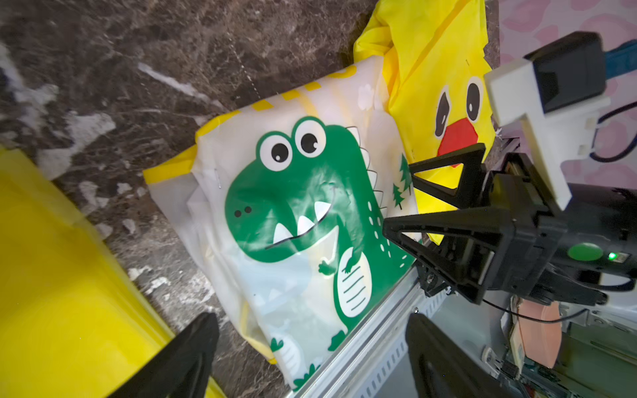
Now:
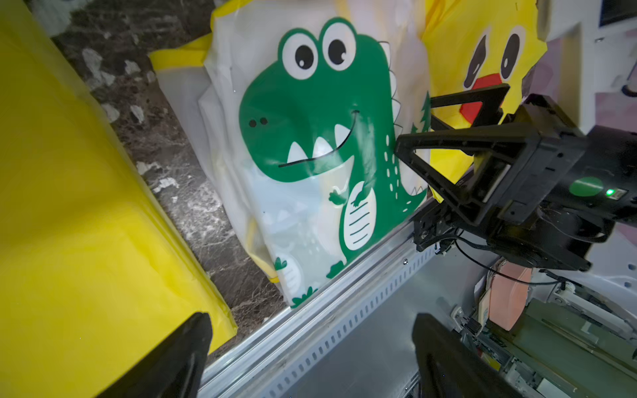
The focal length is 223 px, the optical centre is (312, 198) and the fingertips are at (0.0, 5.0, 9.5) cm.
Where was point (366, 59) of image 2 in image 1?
[336, 143]
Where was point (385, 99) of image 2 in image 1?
[360, 171]
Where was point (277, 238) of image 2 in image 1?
[270, 317]
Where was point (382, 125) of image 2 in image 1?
[361, 194]
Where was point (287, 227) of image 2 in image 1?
[279, 305]
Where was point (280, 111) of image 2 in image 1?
[262, 199]
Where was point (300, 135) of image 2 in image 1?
[283, 217]
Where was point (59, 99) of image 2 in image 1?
[53, 233]
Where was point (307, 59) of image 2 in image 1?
[282, 153]
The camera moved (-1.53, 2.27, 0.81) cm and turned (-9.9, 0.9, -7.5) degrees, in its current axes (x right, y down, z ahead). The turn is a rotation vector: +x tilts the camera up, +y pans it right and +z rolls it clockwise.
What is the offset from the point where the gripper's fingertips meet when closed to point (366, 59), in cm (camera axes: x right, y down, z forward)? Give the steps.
In image 1: (336, 143)
Lens distortion: small, but non-square pixels can throw off triangulation
Depth by eye ~ 15.0 cm
Right of the camera ~ 3.6 cm
Down from the camera ~ -8.7 cm
From the fingertips = (right, down, depth) - fingertips = (3.6, -8.7, 15.0) - (0.0, 5.0, 9.5) = (3.6, -13.7, 5.5) cm
Between the fingers? no
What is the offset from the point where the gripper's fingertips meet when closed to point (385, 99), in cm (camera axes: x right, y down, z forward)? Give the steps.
In image 1: (360, 171)
Lens distortion: small, but non-square pixels can throw off triangulation
Depth by eye ~ 16.7 cm
Right of the camera ~ 5.4 cm
Down from the camera ~ -7.0 cm
From the fingertips = (right, down, depth) - fingertips = (5.4, -7.0, 16.7) - (0.0, 5.0, 9.5) = (5.4, -12.0, 7.2) cm
Between the fingers? no
